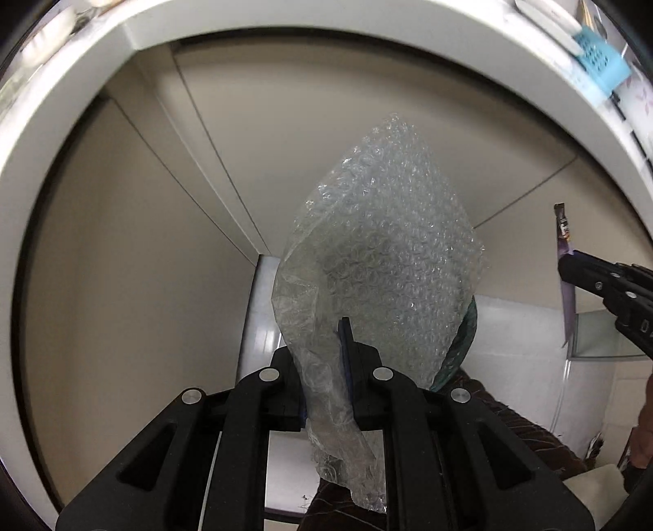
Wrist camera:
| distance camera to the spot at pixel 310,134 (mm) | 199 |
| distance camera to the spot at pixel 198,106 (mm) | 170 |
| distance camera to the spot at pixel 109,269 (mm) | 196 |
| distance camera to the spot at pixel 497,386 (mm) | 725 |
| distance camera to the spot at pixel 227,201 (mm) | 373 |
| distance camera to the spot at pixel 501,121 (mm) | 129 |
